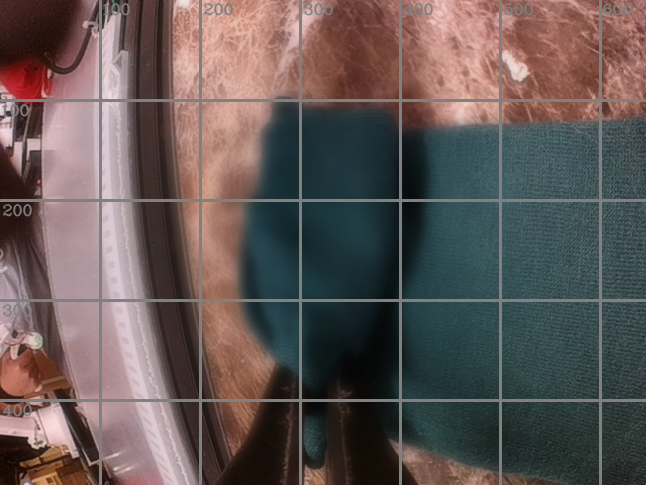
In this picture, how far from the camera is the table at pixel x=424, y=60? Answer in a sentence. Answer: The depth is 2.9 inches.
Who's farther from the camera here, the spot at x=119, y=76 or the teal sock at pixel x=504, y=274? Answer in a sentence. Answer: I think the spot at x=119, y=76.
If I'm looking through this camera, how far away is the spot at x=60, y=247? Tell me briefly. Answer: Somewhere near 13.9 inches.
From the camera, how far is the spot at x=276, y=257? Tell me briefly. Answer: 2.8 inches from the camera.
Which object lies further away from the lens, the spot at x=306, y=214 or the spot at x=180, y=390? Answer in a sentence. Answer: The farther one is the spot at x=180, y=390.
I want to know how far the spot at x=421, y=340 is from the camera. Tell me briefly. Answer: Somewhere near 2.9 inches.
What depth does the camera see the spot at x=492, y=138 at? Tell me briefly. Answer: Roughly 2.4 inches.
